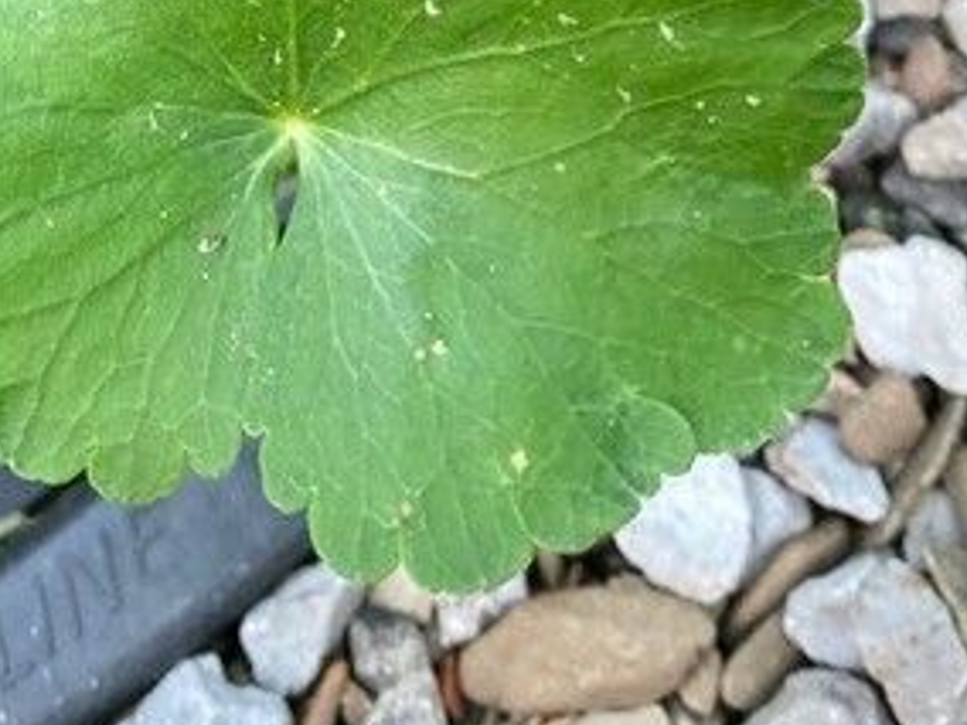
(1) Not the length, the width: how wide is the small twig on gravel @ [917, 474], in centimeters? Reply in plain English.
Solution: The small twig on gravel @ [917, 474] has a width of 0.5 centimeters.
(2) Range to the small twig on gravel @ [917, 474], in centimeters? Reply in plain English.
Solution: The camera sees the small twig on gravel @ [917, 474] at a depth of 52.9 centimeters.
